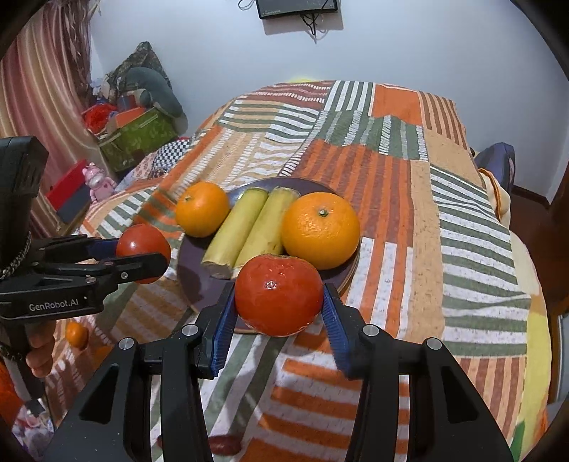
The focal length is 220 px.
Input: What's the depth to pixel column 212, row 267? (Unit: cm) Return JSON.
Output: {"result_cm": 20.1}
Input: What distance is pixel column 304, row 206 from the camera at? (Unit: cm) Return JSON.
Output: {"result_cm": 17.5}
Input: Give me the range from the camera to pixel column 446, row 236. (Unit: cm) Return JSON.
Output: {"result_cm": 19.0}
